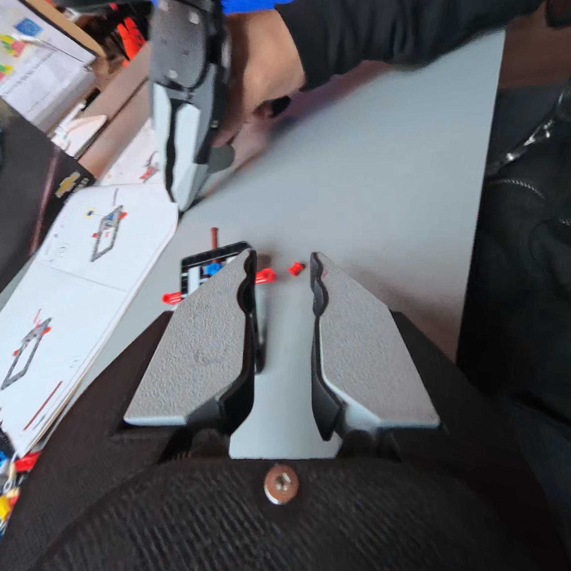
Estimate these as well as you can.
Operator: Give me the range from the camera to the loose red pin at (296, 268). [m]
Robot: Its depth is about 0.198 meters.
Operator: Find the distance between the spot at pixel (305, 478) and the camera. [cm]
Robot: Depth: 5.1 centimeters.
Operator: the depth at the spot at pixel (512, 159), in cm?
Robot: The depth is 18.6 centimeters.
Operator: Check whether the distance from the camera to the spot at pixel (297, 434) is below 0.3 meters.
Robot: Yes
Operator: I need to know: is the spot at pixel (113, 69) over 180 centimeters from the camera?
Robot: Yes
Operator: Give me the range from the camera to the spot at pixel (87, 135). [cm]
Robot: Roughly 52.8 centimeters.
